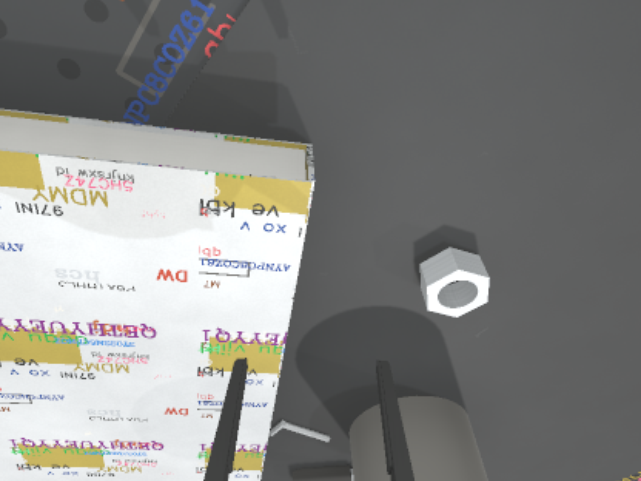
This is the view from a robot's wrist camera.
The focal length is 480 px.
Distance, the hex key located at <299, 430> to the surface at <410, 210>? Round it. Reply in plain English.
Answer: About 17 cm apart.
Estimate depth: the surface at <190, 383>. Round it. Reply in plain English.
Answer: That's 21 cm.
Distance between the book located at <73, 285> and the nut located at <458, 292> please
Round it. Reply in plain English.
Answer: I'd say 15 cm.
How far away from the viewer does the nut located at <458, 292> sit? Round it. Reply in plain English.
Answer: About 21 cm.
I want to know how far the book located at <73, 285> is from the camera. Round it. Reply in plain English.
Answer: The book located at <73, 285> sits about 17 cm away.
Note to self: check how much farther the surface at <165, 461> is from the camera than the surface at <410, 210>. Round it. Reply in plain English.
Answer: Just about 7 cm.
Tell me how much more distant the surface at <566, 270> is than the surface at <268, 11>. Round it. Reply in plain English.
Answer: By about 8 cm.
Q: distance between the surface at <589, 432> and the surface at <364, 440>? Round it. Reply in plain English.
Answer: ~15 cm
